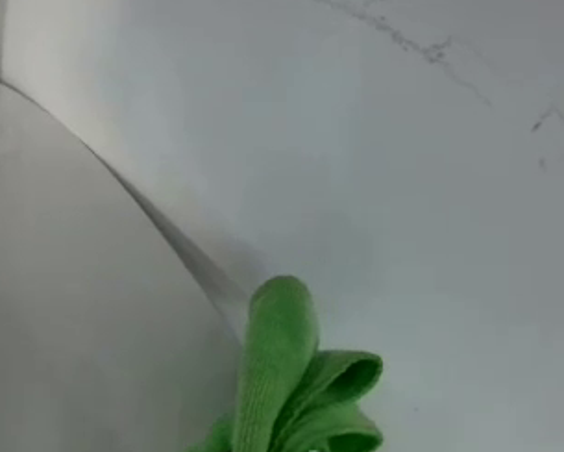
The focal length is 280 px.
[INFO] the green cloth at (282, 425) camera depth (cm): 7.8
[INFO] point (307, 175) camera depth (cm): 14.7
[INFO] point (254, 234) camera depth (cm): 17.0
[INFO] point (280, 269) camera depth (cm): 16.7
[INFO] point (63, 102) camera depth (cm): 22.6
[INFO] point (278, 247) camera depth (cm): 16.4
